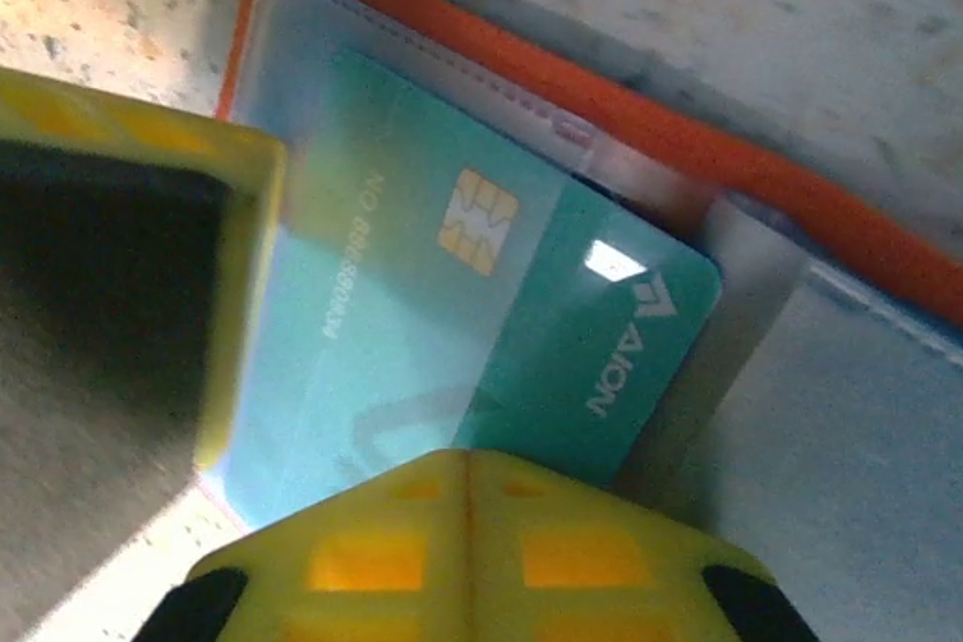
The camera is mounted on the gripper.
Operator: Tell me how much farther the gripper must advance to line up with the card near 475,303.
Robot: approx. 0.2 inches
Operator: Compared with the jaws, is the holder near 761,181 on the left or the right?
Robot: right
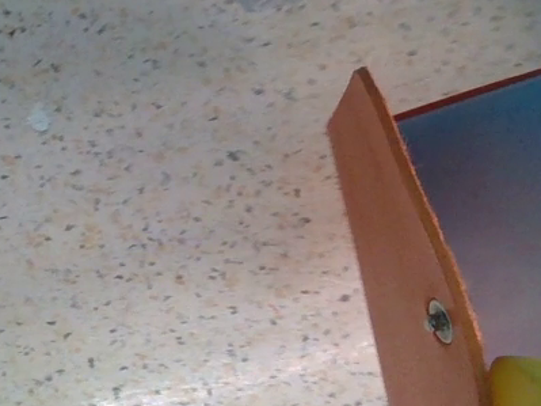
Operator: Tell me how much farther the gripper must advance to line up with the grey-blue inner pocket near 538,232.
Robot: approx. 1.6 inches
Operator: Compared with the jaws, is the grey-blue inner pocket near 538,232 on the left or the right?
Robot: right
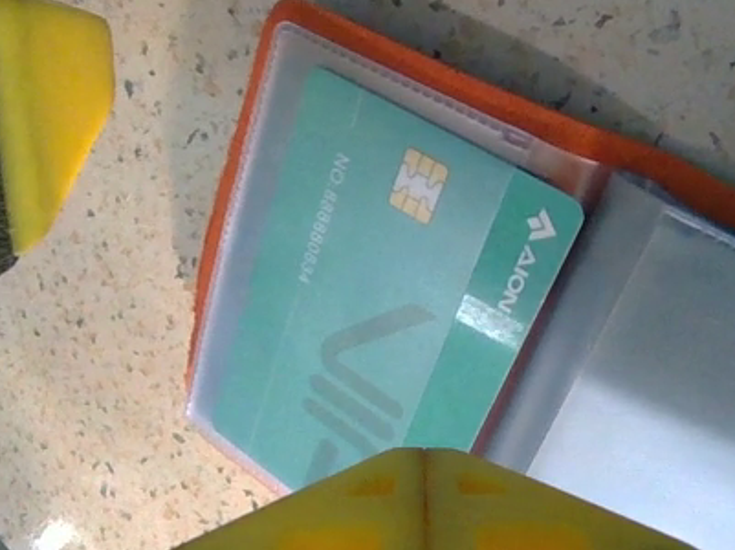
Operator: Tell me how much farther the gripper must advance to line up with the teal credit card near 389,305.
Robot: approx. 1.5 inches
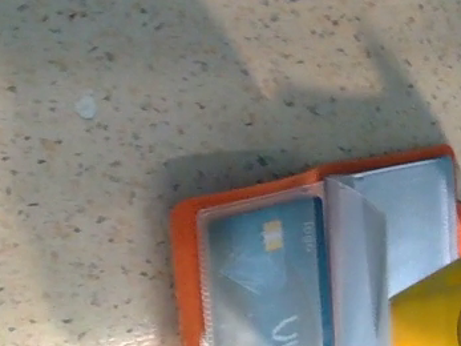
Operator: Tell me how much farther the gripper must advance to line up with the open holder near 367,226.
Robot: approx. 4.1 inches
